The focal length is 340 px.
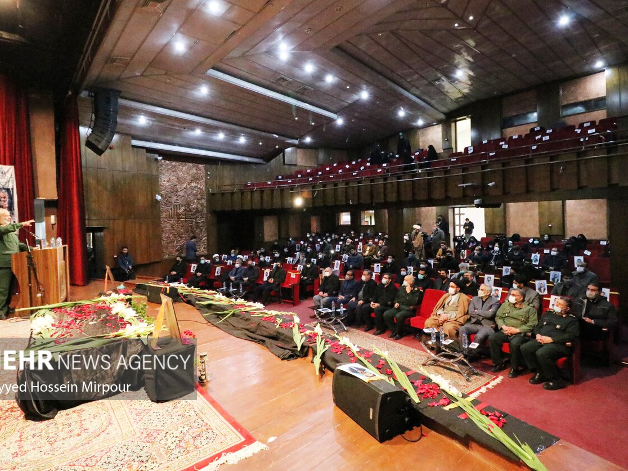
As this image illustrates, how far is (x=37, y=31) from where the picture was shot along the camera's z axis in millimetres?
6128

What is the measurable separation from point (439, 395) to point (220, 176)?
14.3 metres

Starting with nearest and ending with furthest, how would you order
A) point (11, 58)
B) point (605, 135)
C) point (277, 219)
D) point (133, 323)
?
point (133, 323)
point (11, 58)
point (605, 135)
point (277, 219)

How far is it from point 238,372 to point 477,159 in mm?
8713

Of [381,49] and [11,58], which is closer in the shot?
[11,58]

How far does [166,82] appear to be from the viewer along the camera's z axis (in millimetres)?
8502

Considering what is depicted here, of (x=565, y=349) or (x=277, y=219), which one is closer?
(x=565, y=349)

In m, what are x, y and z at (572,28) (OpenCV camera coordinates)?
(6.51, -5.22, 8.81)

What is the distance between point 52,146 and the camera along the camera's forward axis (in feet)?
24.2

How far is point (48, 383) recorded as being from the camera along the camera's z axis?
242cm

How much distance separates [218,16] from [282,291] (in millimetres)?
6111

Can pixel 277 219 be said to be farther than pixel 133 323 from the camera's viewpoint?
Yes

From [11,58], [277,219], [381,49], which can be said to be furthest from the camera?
[277,219]

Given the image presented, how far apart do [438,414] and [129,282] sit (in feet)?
26.5

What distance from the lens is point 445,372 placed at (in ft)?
14.9

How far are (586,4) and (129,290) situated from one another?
1146 cm

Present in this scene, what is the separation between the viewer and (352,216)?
19.9 metres

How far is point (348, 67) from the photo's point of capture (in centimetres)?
968

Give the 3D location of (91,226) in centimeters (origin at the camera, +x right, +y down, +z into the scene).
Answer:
(-705, -29, 1061)

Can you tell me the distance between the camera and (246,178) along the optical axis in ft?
53.6

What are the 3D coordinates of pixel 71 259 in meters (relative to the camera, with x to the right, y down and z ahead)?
(-5.82, 0.57, 8.04)

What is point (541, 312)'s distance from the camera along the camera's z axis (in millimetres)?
4946

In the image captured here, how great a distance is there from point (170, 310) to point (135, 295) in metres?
3.85
